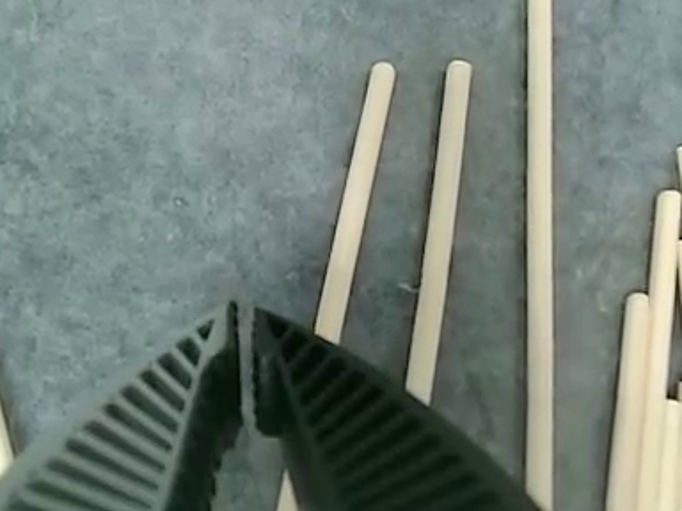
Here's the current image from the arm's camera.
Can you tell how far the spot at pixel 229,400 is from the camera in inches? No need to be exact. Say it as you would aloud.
five inches

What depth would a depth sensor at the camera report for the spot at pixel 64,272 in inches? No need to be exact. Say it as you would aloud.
six inches

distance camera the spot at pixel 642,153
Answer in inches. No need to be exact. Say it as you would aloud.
eight inches

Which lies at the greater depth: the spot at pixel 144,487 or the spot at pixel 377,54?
the spot at pixel 377,54

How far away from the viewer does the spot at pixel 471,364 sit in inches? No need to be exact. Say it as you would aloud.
seven inches

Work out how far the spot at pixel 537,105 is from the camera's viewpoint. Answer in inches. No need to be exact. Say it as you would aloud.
eight inches

